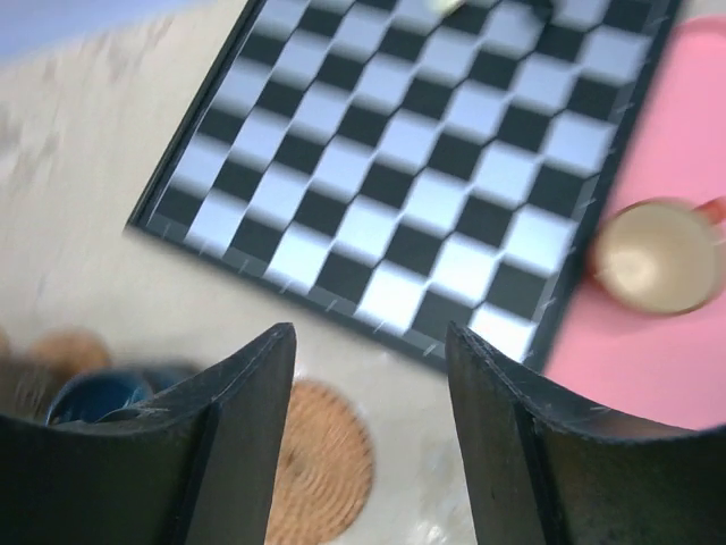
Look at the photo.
[request] Which object has the greater depth, the spot at (118, 300) or the spot at (439, 233)?
[reply] the spot at (118, 300)
[request] Find how much deeper the spot at (430, 344) is than the spot at (490, 410) in this image. No need to be exact. Don't use digits.
[reply] nineteen centimetres
[request] what depth is the spot at (463, 42) at
No need to be exact. Don't use digits.
[reply] thirty-two centimetres
[request] Where along the depth axis is the spot at (665, 90), counting from the camera? No need to be exact. Don't use digits.
[reply] thirty-one centimetres
[request] I want to know how far the spot at (462, 237) is from the camera. No need to be exact. Don't use digits.
[reply] twenty-nine centimetres
[request] I need the actual distance from the spot at (462, 237) to the spot at (463, 42), not the on-screen one. No need to be exact. Don't use digits.
[reply] fifteen centimetres
[request] How far apart, point to point, are the spot at (118, 300) and the spot at (665, 90)? No need to be exact. Don't use digits.
[reply] forty-three centimetres
